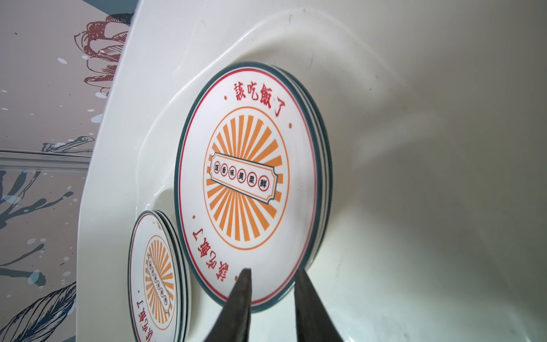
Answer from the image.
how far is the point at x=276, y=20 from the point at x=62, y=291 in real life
82.4cm
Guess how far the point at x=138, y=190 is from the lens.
30.5cm
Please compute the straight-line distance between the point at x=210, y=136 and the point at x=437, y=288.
19.1cm
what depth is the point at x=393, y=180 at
10.7cm
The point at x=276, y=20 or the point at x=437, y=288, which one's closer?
the point at x=437, y=288
